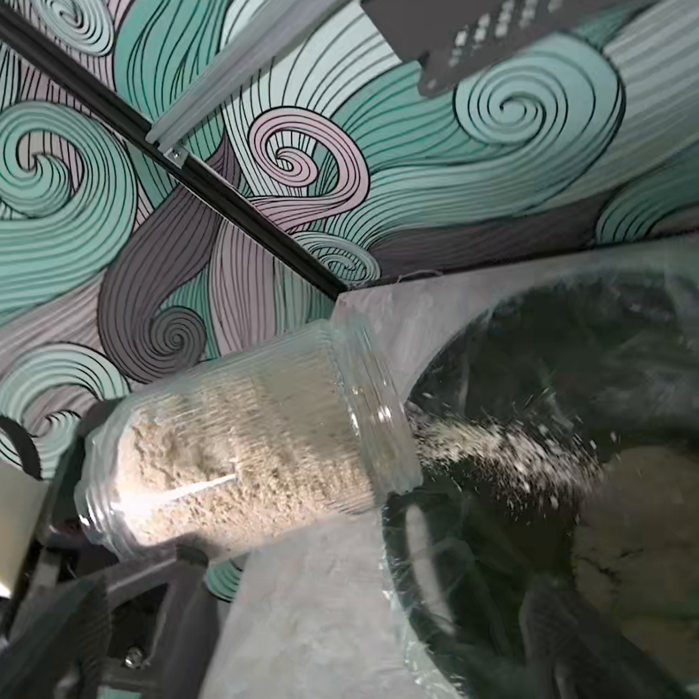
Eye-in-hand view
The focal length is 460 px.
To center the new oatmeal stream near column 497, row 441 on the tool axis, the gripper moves 13.3 cm to the right and 11.7 cm down.
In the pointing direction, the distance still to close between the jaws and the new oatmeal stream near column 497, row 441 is 20.0 cm.
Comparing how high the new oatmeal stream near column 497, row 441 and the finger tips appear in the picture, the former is higher.
